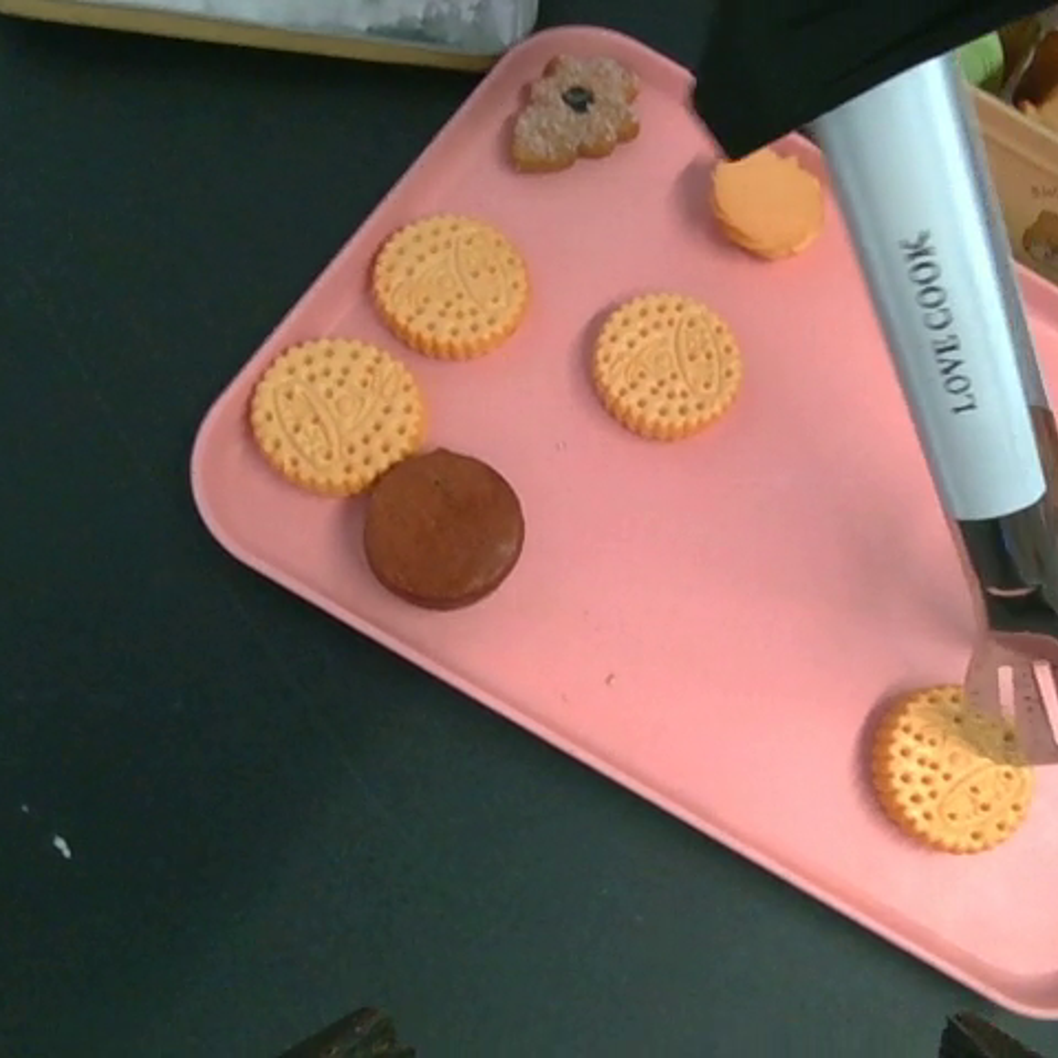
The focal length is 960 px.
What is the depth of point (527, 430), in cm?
29.3
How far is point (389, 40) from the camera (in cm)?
32.1
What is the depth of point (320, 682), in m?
0.264
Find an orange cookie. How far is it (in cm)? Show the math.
Position in the image: (946, 770)
Endpoints: (885, 712), (1006, 840)
Apparent span = √((1006 - 885)² + (840 - 712)²) = 176 px
Physical span ≈ 5.0 cm
Depth = focal length × physical span / apparent span = 960 × 5.0 / 176 = 27.3 cm
